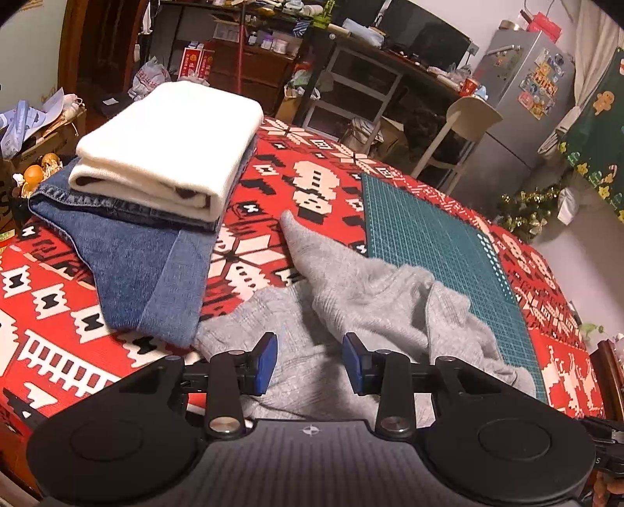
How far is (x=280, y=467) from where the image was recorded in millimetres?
48

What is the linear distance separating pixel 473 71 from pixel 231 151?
7.127 ft

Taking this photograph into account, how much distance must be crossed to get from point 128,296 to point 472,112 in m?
1.19

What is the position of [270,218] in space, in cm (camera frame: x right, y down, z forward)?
(-4.3, -5.5, 29.6)

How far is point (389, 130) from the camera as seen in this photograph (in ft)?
3.74

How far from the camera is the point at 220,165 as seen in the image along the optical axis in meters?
0.21

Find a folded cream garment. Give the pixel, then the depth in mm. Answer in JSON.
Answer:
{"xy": [168, 145], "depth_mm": 199}

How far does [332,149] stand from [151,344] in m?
0.44

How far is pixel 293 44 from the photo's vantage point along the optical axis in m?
1.30

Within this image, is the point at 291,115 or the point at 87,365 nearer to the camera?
the point at 87,365

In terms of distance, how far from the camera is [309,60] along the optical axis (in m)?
1.42

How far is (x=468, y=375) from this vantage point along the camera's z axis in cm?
8.3

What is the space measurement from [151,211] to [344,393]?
0.20 m

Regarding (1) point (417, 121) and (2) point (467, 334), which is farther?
(1) point (417, 121)

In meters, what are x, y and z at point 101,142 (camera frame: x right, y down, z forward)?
(-0.169, -0.105, 0.170)

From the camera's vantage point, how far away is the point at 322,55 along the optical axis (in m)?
1.21

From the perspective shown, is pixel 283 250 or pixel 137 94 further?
pixel 137 94

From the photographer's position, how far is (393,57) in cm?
119.2

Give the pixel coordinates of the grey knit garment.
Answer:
[362, 288]
